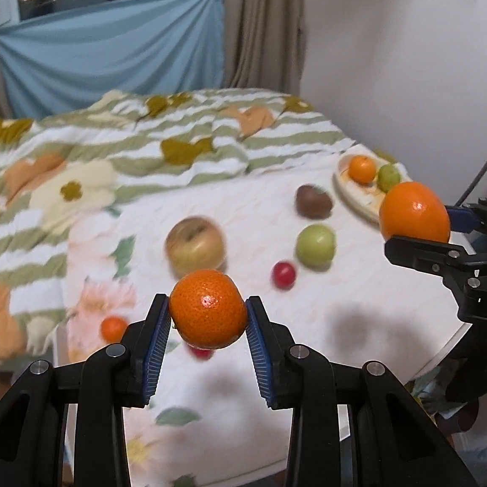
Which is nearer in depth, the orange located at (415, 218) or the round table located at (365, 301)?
The orange

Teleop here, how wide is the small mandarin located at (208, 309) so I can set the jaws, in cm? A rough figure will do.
3 centimeters

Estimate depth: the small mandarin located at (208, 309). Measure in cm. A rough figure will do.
10 centimeters

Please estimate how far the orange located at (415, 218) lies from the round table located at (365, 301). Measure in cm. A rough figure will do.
21 centimeters

